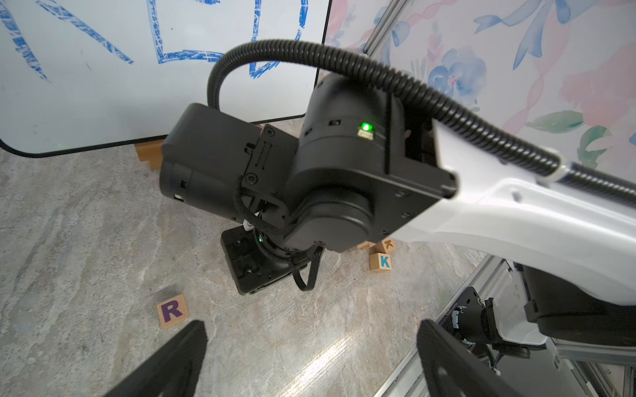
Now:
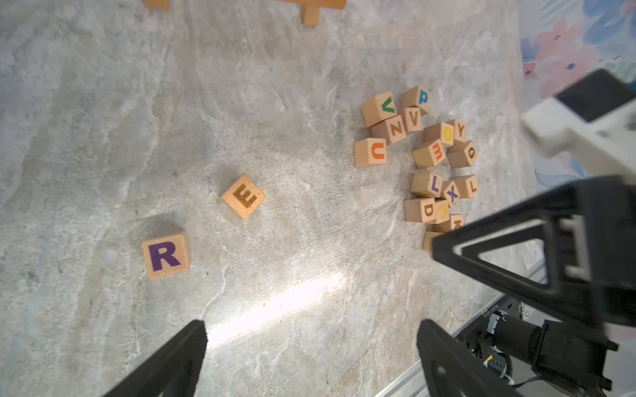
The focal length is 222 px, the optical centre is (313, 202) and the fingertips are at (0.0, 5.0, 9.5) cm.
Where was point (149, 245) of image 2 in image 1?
[161, 305]
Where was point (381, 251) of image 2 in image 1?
[335, 279]
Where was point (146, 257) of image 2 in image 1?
[160, 314]
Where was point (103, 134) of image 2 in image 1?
[127, 245]
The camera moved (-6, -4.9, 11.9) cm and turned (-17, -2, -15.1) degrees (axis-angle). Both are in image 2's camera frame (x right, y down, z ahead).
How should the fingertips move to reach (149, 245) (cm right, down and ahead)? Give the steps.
In image 1: (161, 305)
Lens distortion: small, but non-square pixels can throw off triangulation
Depth ≈ 17.5 cm
Right of the camera ≈ -12.9 cm
Down from the camera ≈ 3.2 cm
From the fingertips = (right, down, depth) - fingertips = (-12.9, 3.2, 17.5) - (0.0, 5.0, 9.5) = (-12.9, -1.8, 8.0) cm
Is that point where the fingertips would close? no
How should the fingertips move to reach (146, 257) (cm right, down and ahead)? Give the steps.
In image 1: (160, 314)
Lens distortion: small, but non-square pixels can throw off triangulation
Depth ≈ 17.4 cm
Right of the camera ≈ -13.1 cm
Down from the camera ≈ 4.0 cm
From the fingertips = (right, down, depth) - fingertips = (-13.1, 4.0, 17.4) - (0.0, 5.0, 9.5) = (-13.1, -1.0, 7.9) cm
Is that point where the fingertips would close? no
